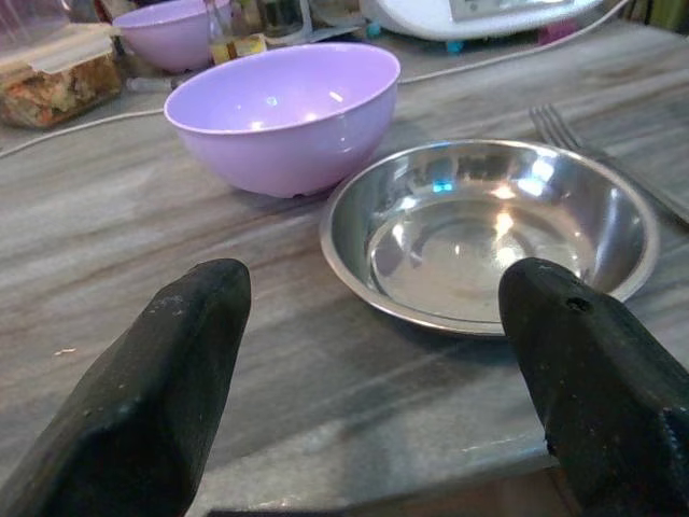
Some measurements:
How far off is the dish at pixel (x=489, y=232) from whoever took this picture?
Approx. 222 mm.
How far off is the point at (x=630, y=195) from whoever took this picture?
Approx. 188 mm.
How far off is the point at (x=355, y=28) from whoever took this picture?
Approx. 522 mm.
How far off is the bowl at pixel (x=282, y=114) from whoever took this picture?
Approx. 311 mm.
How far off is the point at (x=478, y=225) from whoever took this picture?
Approx. 226 mm.
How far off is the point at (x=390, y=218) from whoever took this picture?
Approx. 231 mm.
